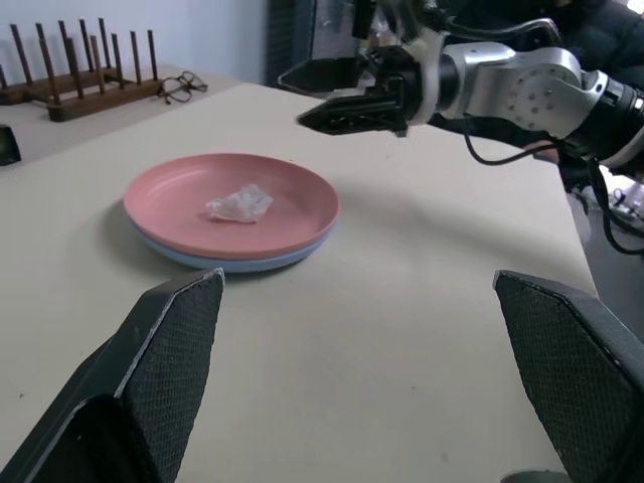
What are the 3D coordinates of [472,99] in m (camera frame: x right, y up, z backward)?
(0.132, 0.126, -0.347)

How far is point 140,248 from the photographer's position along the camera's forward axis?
13.23 inches

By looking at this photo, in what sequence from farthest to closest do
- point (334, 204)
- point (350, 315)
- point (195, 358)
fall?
point (334, 204) > point (350, 315) > point (195, 358)

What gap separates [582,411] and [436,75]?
308 millimetres

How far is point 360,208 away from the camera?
434mm

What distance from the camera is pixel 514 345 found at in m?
0.094

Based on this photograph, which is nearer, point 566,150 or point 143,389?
point 143,389

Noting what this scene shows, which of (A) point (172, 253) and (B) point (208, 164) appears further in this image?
(B) point (208, 164)

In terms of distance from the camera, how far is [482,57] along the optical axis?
33.3 cm

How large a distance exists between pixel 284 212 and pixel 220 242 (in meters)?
0.077

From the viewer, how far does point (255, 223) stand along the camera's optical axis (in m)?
0.379

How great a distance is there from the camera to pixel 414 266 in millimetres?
363

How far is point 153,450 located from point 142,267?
28.0 cm

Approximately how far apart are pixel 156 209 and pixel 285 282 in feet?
0.488

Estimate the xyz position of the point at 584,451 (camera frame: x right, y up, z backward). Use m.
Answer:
(0.045, -0.036, -0.068)

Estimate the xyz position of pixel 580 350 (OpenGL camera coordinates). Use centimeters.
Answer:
(4.5, -1.9, -6.9)

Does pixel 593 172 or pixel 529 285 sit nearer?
pixel 529 285

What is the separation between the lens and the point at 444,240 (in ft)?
1.312

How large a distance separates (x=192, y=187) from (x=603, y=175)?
0.404m

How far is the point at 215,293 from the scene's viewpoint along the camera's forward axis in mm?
98

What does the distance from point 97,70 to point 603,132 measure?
0.714 metres

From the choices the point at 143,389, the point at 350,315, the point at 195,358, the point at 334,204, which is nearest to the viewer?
the point at 143,389

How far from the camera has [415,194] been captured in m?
0.476
